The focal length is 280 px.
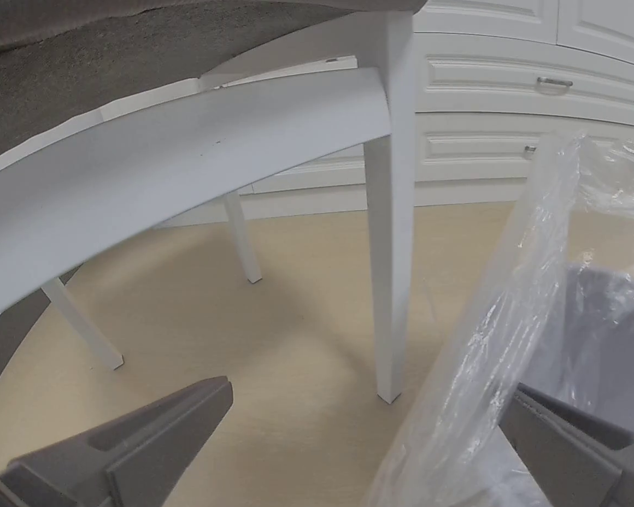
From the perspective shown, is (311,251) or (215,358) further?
(311,251)

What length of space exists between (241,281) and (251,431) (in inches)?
13.19

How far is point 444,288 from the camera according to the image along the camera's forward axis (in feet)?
1.65

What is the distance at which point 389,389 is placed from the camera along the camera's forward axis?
0.33 metres

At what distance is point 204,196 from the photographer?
0.10 meters

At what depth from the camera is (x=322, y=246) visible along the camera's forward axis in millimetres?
679

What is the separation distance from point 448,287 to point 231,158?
49.8 centimetres

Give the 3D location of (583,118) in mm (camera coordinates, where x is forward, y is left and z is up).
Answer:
(507, -709, 368)

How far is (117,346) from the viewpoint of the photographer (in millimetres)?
507

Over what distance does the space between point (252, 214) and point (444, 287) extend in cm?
56.8

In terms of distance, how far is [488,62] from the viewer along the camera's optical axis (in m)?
0.49

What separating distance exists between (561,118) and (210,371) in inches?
38.67

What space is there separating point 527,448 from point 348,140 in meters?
0.14

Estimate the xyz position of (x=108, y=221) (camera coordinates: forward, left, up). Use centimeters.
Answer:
(8.4, 7.0, 1.0)

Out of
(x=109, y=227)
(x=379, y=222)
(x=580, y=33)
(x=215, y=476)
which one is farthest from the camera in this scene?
(x=580, y=33)

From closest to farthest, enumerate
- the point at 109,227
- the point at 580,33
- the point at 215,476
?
the point at 109,227 → the point at 215,476 → the point at 580,33

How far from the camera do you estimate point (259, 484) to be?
0.29 m

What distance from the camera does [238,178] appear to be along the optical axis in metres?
0.11

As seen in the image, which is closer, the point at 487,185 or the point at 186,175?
the point at 186,175

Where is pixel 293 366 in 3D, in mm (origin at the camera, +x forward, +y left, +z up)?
(426, 39, -175)

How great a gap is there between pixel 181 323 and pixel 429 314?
1.552 ft

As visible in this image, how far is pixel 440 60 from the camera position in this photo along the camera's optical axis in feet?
1.67

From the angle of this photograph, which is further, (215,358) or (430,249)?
(430,249)
